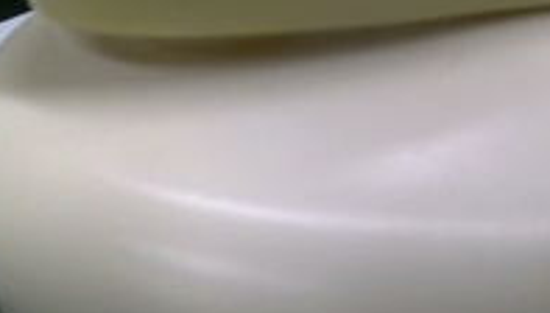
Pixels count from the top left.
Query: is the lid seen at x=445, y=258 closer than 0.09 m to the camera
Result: yep
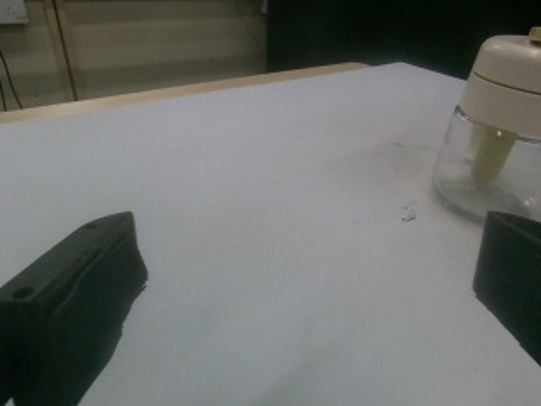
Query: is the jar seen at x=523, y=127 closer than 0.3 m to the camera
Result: yep
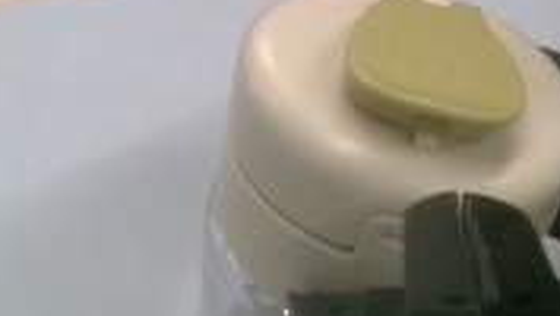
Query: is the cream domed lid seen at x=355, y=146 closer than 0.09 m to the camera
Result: nope
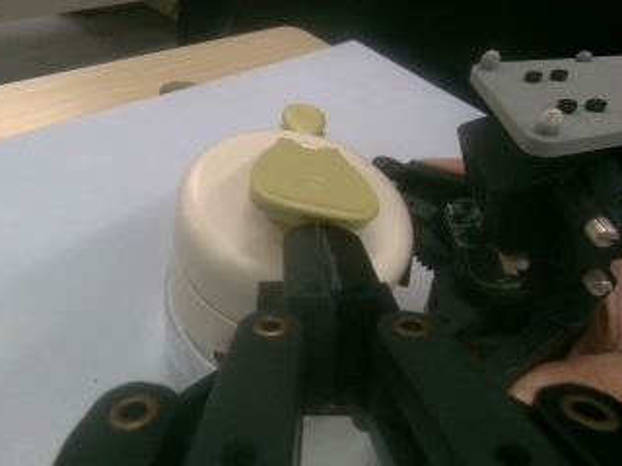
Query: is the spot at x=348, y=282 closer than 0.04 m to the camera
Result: nope
